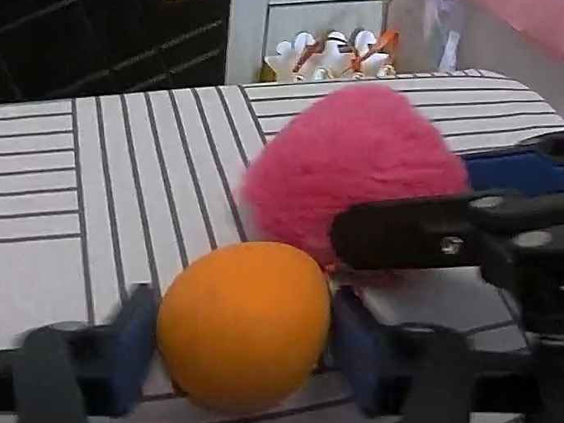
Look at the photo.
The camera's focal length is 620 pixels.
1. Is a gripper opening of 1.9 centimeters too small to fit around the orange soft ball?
Yes.
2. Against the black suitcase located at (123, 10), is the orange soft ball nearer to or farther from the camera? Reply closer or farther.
closer
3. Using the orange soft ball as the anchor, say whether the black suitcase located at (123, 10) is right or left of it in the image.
left
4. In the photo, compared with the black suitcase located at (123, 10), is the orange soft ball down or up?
down
